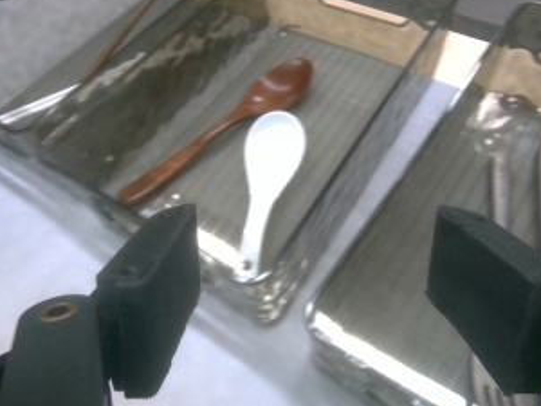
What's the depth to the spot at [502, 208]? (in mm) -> Roughly 254 mm.
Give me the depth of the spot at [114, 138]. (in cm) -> The spot at [114, 138] sits about 28.9 cm away.
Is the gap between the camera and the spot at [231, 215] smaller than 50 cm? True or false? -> true
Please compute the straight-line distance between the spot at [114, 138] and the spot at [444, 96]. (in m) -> Straight line: 0.259 m.
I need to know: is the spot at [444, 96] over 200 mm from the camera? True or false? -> true
